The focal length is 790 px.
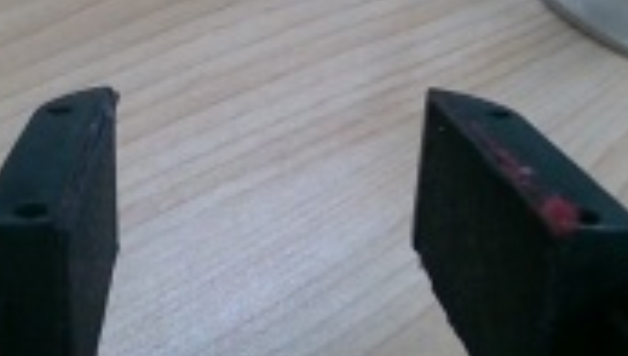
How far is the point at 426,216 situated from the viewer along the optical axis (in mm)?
107

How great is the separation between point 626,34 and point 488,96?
4.5cm

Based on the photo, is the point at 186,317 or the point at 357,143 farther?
the point at 357,143

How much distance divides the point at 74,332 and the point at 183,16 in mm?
139

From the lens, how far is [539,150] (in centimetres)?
8.9

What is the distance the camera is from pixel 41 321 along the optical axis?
0.236 feet

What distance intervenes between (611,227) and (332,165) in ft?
0.339

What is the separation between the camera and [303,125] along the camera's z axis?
182mm

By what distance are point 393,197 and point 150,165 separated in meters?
0.052

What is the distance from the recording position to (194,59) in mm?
190

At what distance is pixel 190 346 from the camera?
141mm

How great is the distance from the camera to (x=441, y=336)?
0.153 meters

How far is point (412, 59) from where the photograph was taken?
0.671 feet

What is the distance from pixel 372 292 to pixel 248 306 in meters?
0.024

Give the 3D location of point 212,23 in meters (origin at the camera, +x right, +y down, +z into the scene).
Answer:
(-0.027, -0.040, 0.201)

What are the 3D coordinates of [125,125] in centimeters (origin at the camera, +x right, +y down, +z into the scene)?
(-4.2, -1.2, 17.2)

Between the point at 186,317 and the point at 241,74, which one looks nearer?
the point at 186,317

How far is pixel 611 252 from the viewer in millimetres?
75

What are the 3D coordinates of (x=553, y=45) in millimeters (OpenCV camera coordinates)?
(62, -36, 218)

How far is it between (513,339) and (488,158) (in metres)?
0.019
